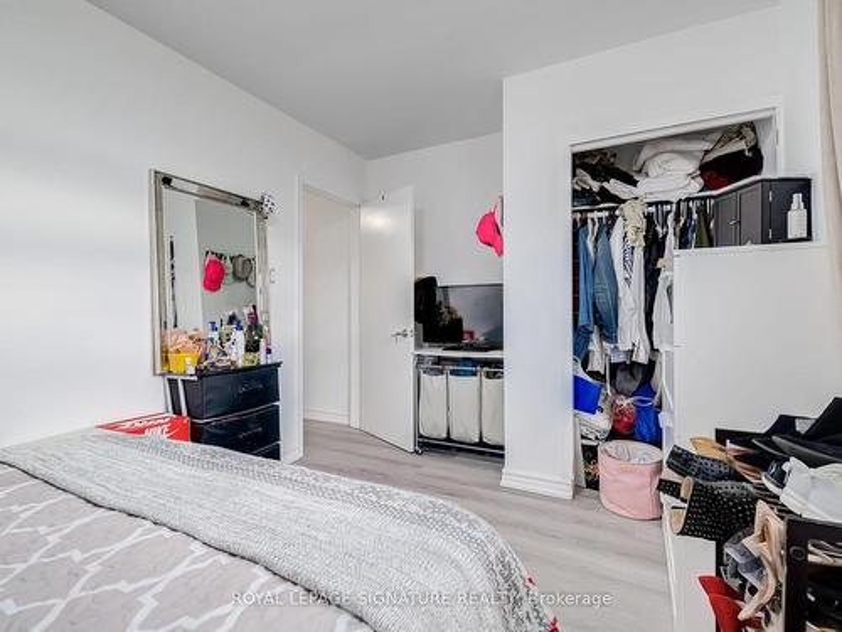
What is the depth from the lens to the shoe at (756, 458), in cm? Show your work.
Edge pixels: (738, 451), (770, 464)
Actual span across the line of sight ≈ 10.4 cm
Span in pixels = √((770 − 738)² + (464 − 451)²) = 35 px
Focal length ≈ 400 px
Depth = focal length × actual span / span in pixels = 400 × 10.4 / 35 = 118.9 cm
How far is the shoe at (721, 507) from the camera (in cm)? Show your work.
Edge pixels: (682, 510), (755, 510)
Actual span across the line of sight ≈ 17.9 cm
Span in pixels = 755 − 682 = 73 px
Depth = focal length × actual span / span in pixels = 400 × 17.9 / 73 = 98.1 cm
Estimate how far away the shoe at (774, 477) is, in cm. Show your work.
Edge pixels: (774, 460), (774, 493)
Actual span across the line of sight ≈ 8.3 cm
Span in pixels = 493 − 460 = 33 px
Depth = focal length × actual span / span in pixels = 400 × 8.3 / 33 = 100.6 cm
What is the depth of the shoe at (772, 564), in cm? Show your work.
Edge pixels: (762, 501), (754, 617)
Actual span across the line of sight ≈ 23.1 cm
Span in pixels = √((762 − 754)² + (617 − 501)²) = 116 px
Depth = focal length × actual span / span in pixels = 400 × 23.1 / 116 = 79.7 cm
